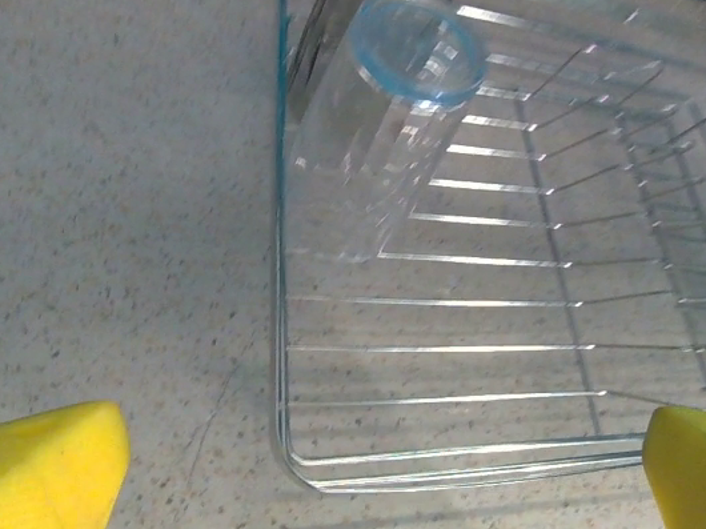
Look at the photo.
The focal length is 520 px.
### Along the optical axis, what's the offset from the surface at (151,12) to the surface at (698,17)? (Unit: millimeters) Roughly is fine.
240 millimetres behind.

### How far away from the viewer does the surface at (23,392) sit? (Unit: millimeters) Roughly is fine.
266 millimetres or so.

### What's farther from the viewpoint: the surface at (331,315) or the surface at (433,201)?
Farther: the surface at (433,201)

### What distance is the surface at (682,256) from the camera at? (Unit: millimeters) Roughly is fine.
Close to 440 millimetres.

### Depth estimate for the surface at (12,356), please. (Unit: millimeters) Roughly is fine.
The camera is 271 millimetres from the surface at (12,356).

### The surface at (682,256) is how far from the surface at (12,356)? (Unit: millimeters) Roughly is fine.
Somewhere around 496 millimetres.

